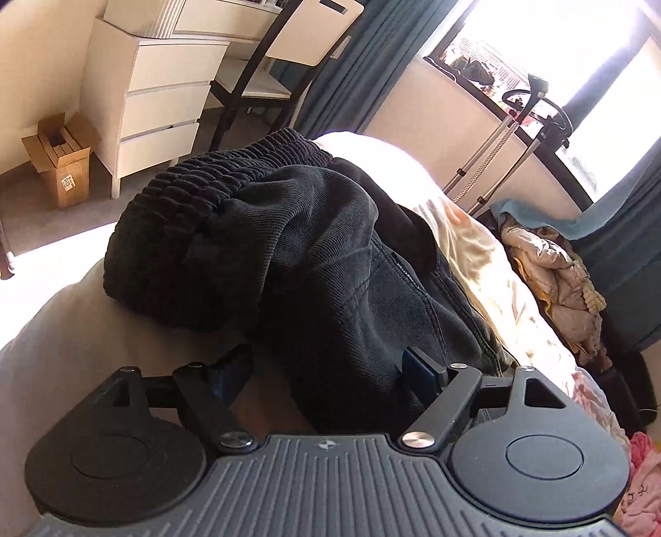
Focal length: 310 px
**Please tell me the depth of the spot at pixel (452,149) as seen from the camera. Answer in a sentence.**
The distance from the camera to the spot at pixel (452,149) is 144.8 centimetres.

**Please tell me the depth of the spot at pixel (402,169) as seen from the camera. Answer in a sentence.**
The distance from the camera to the spot at pixel (402,169) is 47.1 centimetres.

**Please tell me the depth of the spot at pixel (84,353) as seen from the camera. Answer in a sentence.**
The distance from the camera to the spot at pixel (84,353) is 12.8 centimetres.

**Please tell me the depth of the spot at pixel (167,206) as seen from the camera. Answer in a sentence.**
The distance from the camera to the spot at pixel (167,206) is 13.2 centimetres.

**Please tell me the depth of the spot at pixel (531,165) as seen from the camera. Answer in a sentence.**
The distance from the camera to the spot at pixel (531,165) is 132.4 centimetres.

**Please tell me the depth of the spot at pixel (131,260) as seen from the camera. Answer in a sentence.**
The distance from the camera to the spot at pixel (131,260) is 13.4 centimetres.

